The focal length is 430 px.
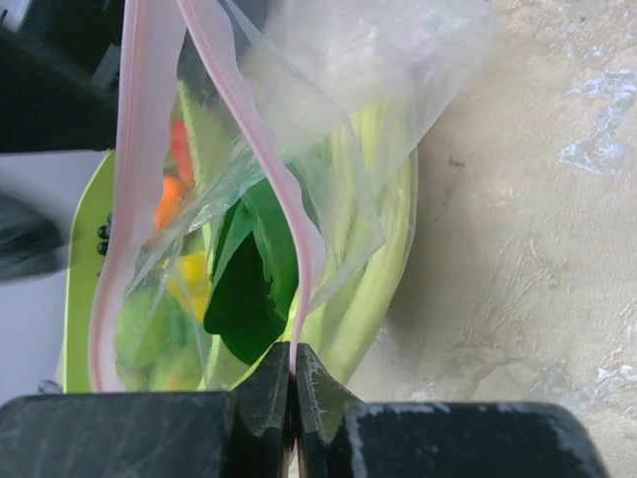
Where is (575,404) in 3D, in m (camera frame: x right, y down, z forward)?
(0.125, 0.081, 0.213)

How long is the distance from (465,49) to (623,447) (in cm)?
24.9

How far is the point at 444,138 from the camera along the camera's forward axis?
0.299m

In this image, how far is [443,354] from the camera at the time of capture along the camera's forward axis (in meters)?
0.263

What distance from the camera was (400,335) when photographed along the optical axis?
28.6cm

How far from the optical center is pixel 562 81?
0.255 metres

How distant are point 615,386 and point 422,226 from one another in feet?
0.449

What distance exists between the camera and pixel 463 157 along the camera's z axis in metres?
0.286

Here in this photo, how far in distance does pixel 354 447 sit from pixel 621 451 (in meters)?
0.227

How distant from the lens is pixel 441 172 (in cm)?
29.5

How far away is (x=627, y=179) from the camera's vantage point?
8.71 inches

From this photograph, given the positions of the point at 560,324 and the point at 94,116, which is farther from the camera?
the point at 560,324

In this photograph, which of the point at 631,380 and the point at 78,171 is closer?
the point at 631,380

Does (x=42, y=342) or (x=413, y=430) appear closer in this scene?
(x=413, y=430)

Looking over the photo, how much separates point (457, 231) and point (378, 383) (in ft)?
0.368

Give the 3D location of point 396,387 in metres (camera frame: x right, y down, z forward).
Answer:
(0.050, 0.096, 0.278)

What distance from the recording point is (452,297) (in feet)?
0.878
